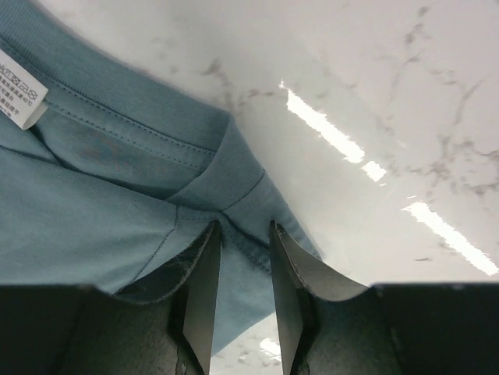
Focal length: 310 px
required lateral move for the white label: Left.
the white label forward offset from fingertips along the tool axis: 33 mm.
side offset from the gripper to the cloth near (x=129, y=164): Left 54 mm.
